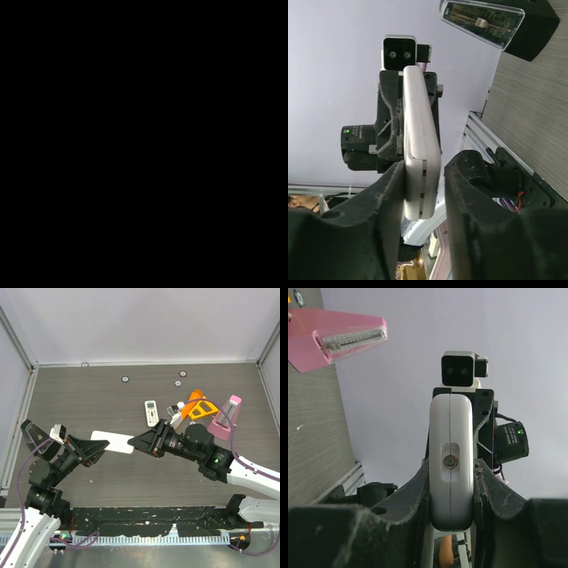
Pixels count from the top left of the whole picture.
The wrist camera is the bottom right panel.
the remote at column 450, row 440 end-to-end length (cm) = 5.3
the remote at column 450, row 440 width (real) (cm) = 1.7
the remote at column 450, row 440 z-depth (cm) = 9.7
